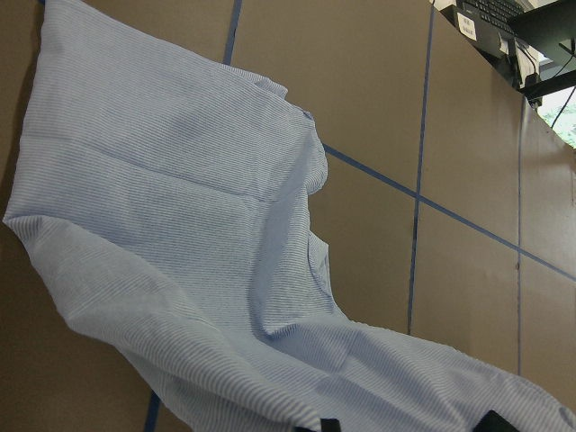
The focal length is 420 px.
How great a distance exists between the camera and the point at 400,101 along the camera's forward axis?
69.2 cm

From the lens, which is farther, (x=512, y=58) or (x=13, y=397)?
(x=512, y=58)

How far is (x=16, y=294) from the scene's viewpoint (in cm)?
32.8

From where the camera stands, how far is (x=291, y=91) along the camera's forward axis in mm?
541

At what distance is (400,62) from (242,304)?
19.78 inches

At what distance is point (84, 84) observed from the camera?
375 millimetres

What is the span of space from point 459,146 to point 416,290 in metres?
0.312

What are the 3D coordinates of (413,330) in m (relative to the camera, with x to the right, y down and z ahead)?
(0.190, 0.171, 0.636)

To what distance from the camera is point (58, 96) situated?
36.1 cm

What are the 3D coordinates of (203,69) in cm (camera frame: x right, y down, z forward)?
(-9.2, -16.2, 45.6)

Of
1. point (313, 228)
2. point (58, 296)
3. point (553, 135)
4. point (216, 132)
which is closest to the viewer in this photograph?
point (58, 296)

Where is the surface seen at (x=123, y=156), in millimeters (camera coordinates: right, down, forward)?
(-152, -58, 387)

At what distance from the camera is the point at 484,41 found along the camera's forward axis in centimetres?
98.4

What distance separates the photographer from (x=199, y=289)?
414 mm

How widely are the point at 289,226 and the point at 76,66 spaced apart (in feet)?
0.881

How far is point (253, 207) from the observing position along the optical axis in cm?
47.3

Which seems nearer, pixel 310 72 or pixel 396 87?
pixel 310 72

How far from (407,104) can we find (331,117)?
193mm

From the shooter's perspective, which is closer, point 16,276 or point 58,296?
point 58,296

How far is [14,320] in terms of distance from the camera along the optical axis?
32.5cm

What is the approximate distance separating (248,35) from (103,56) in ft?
0.612

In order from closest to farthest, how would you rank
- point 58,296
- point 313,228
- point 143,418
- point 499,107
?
point 58,296
point 143,418
point 313,228
point 499,107

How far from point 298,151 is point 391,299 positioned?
261 mm
